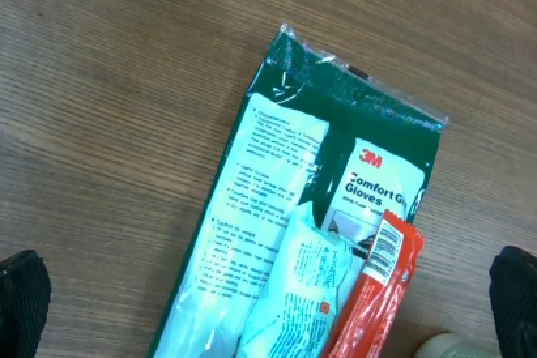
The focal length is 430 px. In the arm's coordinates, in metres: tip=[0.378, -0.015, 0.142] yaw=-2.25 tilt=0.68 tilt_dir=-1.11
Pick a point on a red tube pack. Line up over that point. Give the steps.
Red tube pack: pixel (366, 319)
Where the gripper would land: (181, 222)
Gap right in the image ≈ 0.089 m
Gap up in the image ≈ -0.046 m
Image right, in the arm's axes = (cos(yaw), sin(yaw)) = (cos(-2.25), sin(-2.25)) = (-0.628, -0.778)
Image up, in the arm's axes = (-sin(yaw), cos(yaw)) = (0.778, -0.628)
Move = gap right * image right + gap up * image up = 0.089 * (-0.628, -0.778) + (-0.046) * (0.778, -0.628) = (-0.092, -0.040) m
Target = tip + move = (0.378, -0.015) + (-0.092, -0.040) = (0.286, -0.055) m
Length of the move = sqrt((-0.092)^2 + (-0.040)^2) = 0.100 m
Lined up before the move (within 0.02 m)? 0.100 >= 0.02, so no
